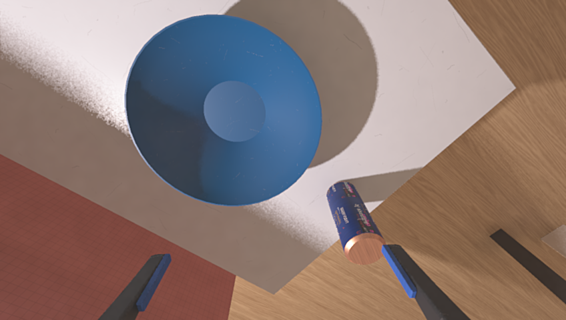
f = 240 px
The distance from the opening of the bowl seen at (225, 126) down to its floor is 69 mm.
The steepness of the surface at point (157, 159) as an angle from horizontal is 53°.
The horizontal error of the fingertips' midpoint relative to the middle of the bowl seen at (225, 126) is 64 mm.
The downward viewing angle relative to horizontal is 65°.
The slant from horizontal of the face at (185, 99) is 40°.
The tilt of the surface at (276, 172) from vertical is 44°.
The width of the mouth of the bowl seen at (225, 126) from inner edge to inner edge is 232 mm.
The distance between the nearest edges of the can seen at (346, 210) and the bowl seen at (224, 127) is 82 mm.
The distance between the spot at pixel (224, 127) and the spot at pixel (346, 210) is 217 mm.
